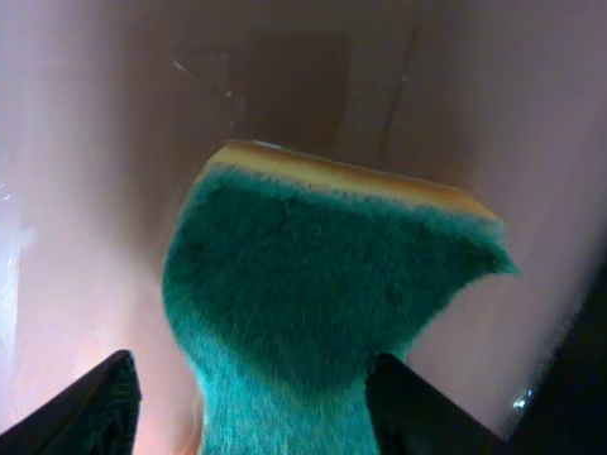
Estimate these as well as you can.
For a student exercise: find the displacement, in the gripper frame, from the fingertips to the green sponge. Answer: 14 mm right, 25 mm up and 4 mm forward.
